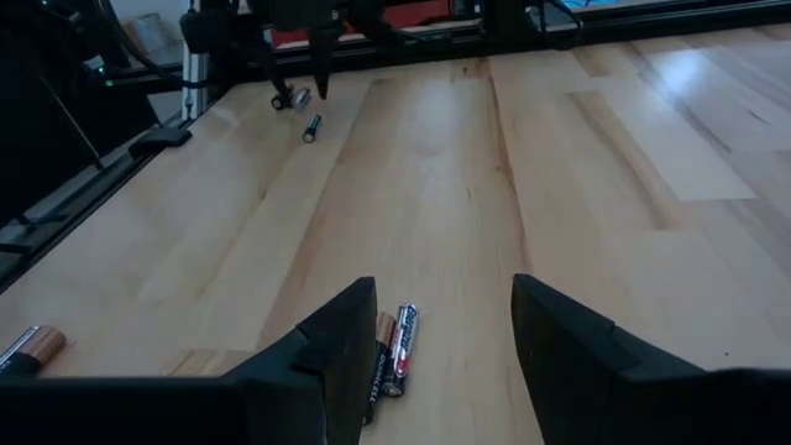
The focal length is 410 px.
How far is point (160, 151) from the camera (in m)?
0.397
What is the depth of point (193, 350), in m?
0.201
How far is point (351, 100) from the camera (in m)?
0.431
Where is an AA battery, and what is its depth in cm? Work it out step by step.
Pixel: (40, 344)
Endpoints: (17, 340), (42, 366)
Span in the image = √((42 - 17)² + (366 - 340)²) = 36 px
True span ≈ 1.8 cm
Distance from the camera = focal length × true span / span in the image = 410 × 1.8 / 36 = 20.5 cm
